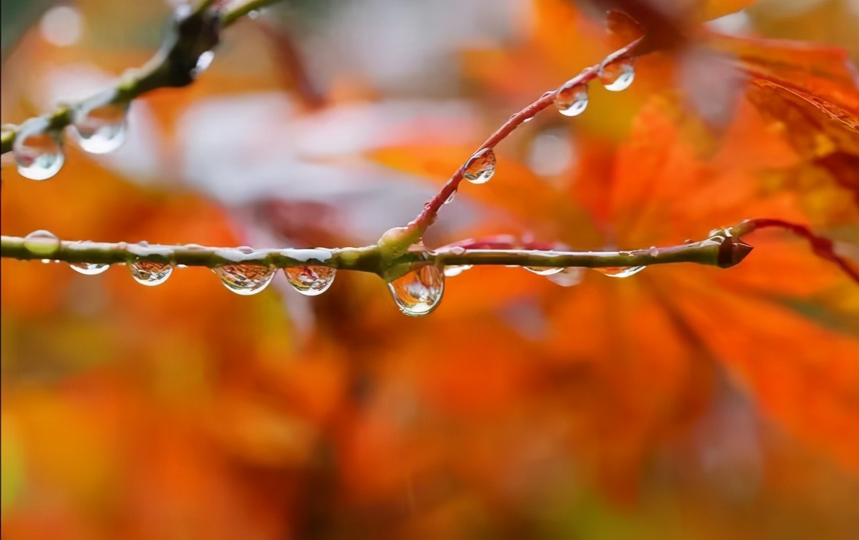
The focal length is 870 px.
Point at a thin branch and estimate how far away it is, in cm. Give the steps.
Location: (497, 138)
Edge pixels: (399, 241), (641, 37)
Apparent size = sqrt((641 - 399)^2 + (241 - 37)^2) = 317 px
Physical size ≈ 2.6 cm
Depth = focal length * physical size / apparent size = 870 * 2.6 / 317 = 7.1 cm
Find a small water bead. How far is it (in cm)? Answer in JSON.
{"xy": [245, 278], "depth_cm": 7.3}
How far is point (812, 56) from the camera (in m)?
0.085
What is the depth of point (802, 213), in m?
0.098
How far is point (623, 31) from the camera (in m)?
0.091
